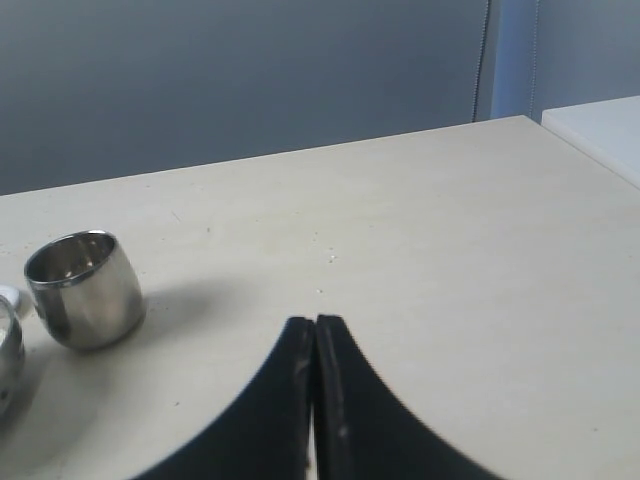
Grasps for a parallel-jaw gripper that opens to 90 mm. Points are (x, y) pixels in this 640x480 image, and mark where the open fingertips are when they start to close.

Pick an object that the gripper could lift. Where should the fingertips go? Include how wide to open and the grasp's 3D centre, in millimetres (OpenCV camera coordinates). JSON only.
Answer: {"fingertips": [[21, 312], [141, 261]], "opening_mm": 90, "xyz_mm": [-182, 52, 386]}

